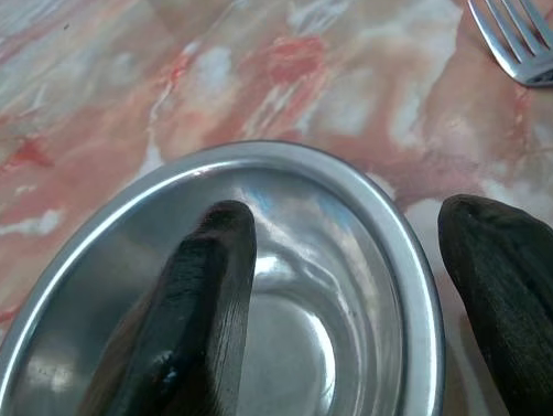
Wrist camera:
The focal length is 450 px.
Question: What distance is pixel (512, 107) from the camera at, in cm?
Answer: ~15.8 centimeters

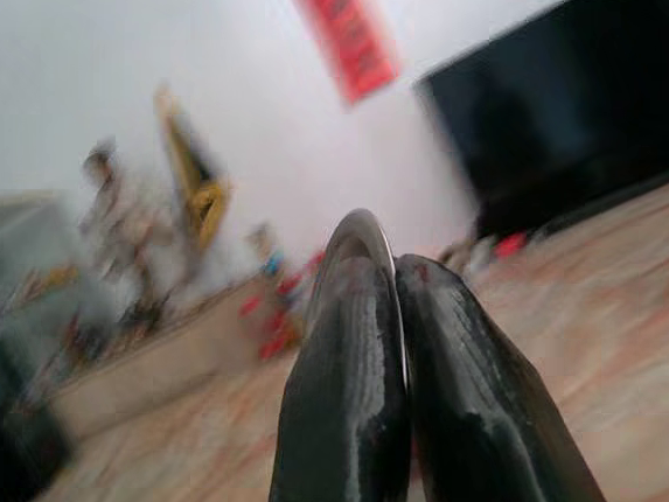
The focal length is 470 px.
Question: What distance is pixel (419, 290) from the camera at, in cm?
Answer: ~7.8 centimeters

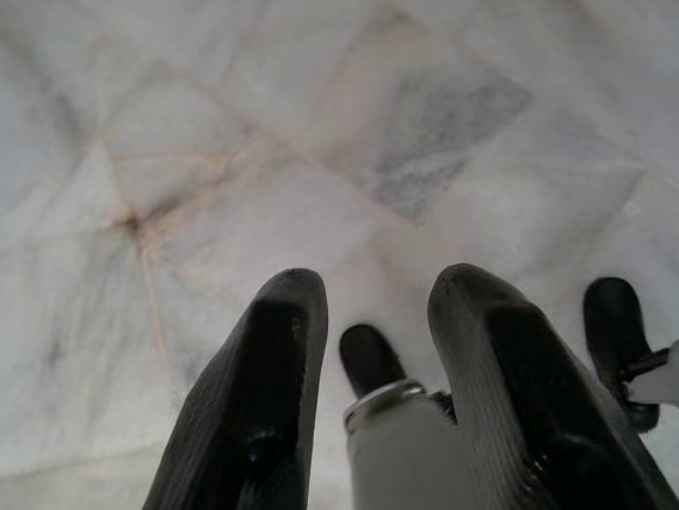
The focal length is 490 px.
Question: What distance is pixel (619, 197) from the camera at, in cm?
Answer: ~65.8 centimeters

